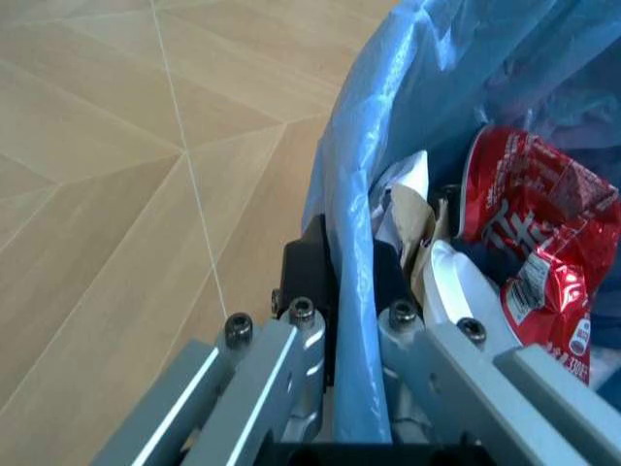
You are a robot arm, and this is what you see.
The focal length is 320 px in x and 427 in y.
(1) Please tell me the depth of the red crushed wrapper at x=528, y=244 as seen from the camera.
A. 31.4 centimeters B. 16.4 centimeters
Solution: B.
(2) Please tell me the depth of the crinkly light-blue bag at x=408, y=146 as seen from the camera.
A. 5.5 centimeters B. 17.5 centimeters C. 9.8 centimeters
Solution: B.
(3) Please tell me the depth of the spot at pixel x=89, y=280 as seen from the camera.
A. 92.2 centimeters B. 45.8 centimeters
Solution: B.
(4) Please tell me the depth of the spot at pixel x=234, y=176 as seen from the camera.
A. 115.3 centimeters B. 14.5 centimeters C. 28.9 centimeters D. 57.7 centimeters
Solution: D.
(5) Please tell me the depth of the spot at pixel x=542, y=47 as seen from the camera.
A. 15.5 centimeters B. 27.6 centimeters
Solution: A.
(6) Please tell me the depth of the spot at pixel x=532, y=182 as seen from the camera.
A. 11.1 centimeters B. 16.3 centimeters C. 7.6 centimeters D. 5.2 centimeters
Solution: B.
